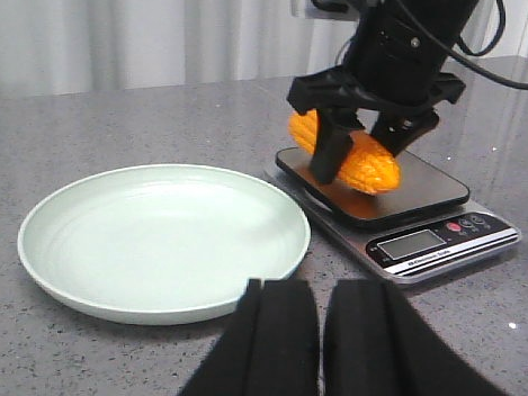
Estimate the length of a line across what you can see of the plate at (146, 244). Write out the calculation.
Physical size ≈ 18.9 cm
Opposite edges: (18, 244), (307, 244)
Size in pixels = 307 - 18 = 289 px
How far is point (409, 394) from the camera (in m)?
0.080
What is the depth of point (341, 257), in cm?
42.6
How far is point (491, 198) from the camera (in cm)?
54.9
